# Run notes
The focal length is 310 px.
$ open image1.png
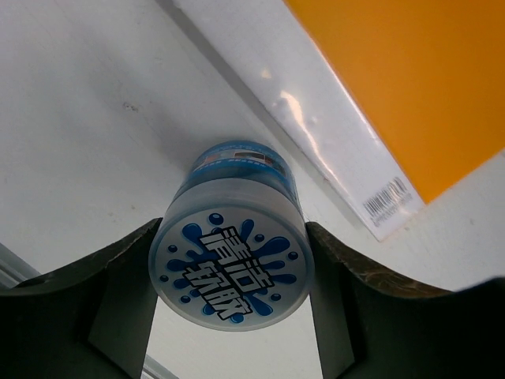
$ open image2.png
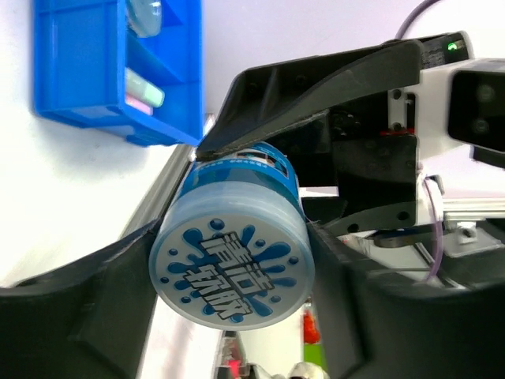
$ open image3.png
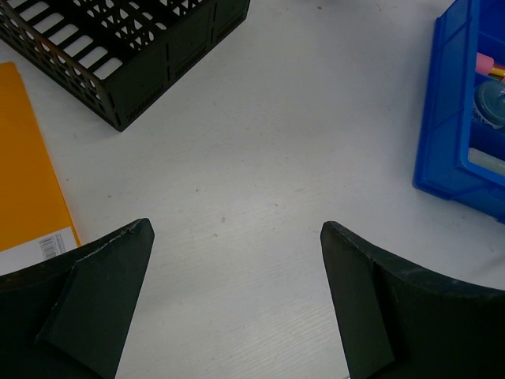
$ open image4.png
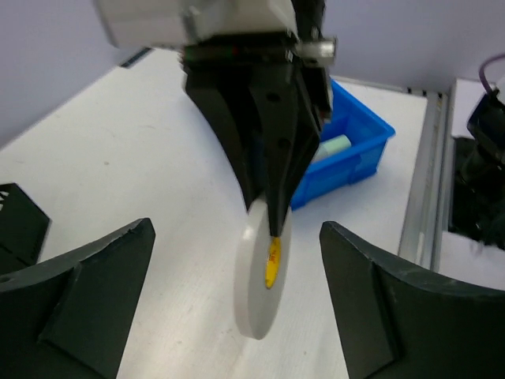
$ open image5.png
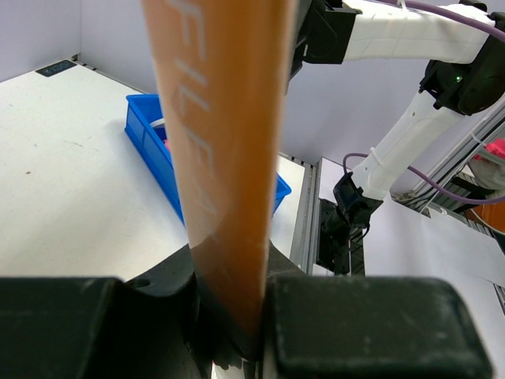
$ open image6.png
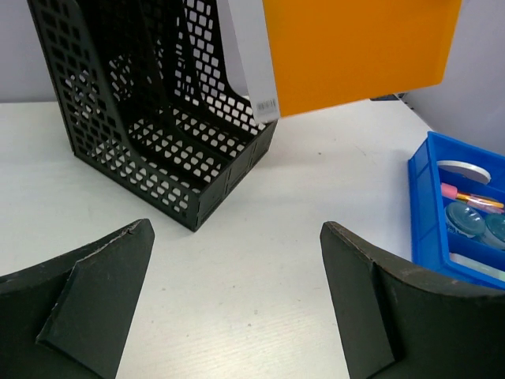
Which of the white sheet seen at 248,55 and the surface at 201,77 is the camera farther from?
surface at 201,77
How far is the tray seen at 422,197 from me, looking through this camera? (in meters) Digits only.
0.571
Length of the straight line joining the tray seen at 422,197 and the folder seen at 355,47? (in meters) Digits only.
0.341
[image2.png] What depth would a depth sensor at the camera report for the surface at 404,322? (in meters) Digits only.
0.056
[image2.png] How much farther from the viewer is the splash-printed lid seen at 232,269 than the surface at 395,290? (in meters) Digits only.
0.053
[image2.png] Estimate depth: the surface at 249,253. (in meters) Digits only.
0.113
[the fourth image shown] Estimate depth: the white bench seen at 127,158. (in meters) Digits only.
0.566
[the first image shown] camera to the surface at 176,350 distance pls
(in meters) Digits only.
0.257
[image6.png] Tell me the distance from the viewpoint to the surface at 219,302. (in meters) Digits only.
0.414
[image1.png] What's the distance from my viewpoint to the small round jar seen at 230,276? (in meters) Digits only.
0.117
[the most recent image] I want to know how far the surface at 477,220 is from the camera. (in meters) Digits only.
0.506
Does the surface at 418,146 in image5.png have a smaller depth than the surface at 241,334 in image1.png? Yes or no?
no
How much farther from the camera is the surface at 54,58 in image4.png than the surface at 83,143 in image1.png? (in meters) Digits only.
0.437
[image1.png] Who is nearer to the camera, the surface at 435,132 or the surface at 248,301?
surface at 248,301
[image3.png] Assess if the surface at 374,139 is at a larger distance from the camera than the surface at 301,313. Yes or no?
yes
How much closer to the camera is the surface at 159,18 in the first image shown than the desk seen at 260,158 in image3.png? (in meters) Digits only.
0.235
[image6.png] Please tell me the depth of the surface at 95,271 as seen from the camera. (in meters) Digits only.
0.096
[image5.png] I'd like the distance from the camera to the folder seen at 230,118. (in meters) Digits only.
0.045
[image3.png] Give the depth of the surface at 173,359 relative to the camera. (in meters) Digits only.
0.301
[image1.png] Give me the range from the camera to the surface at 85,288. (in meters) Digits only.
0.074
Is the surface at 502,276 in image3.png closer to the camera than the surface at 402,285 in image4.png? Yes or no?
no
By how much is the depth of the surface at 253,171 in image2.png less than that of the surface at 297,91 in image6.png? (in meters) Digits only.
0.259
